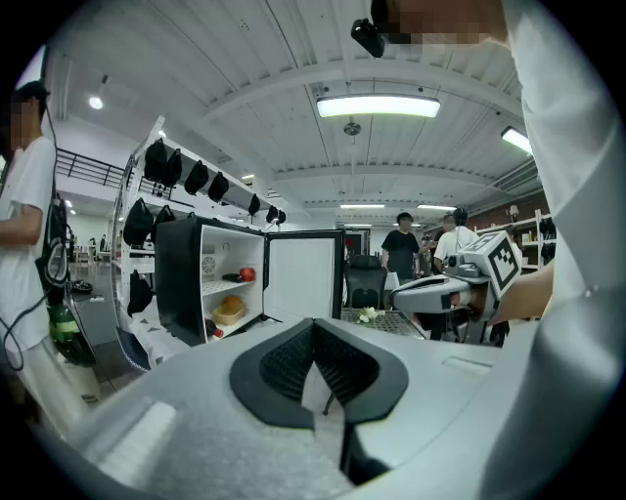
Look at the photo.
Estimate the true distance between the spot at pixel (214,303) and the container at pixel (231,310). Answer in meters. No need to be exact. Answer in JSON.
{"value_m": 0.1}
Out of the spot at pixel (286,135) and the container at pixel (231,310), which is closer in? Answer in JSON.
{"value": "container at pixel (231,310)"}
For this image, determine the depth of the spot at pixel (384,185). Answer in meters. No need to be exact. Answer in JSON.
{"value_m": 3.3}
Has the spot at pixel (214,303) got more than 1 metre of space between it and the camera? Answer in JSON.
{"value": false}
